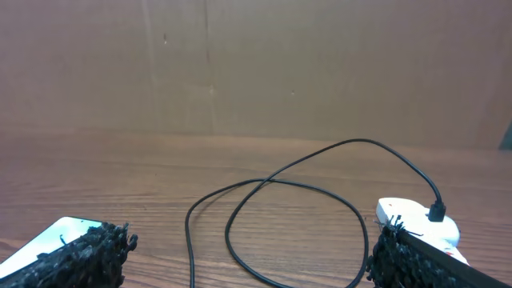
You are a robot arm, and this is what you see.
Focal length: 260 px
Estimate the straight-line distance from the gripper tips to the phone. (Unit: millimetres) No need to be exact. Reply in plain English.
It's 369 mm.
